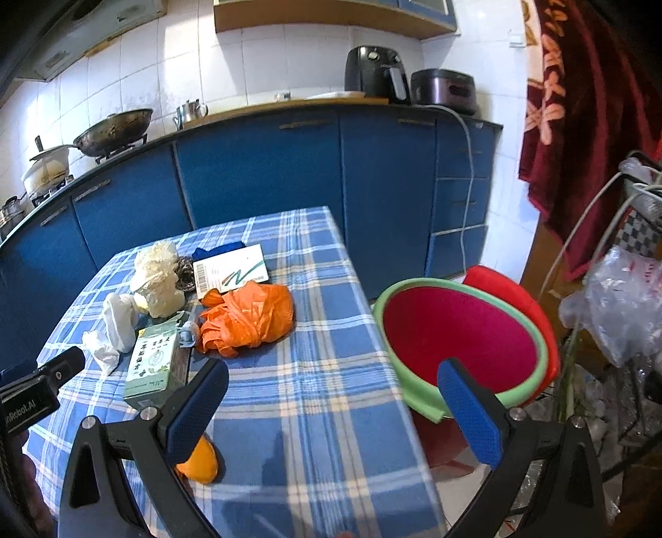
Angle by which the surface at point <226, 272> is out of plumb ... 54 degrees
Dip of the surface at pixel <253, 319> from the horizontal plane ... 27 degrees
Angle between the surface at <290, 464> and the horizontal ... 0 degrees
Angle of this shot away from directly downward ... 57 degrees
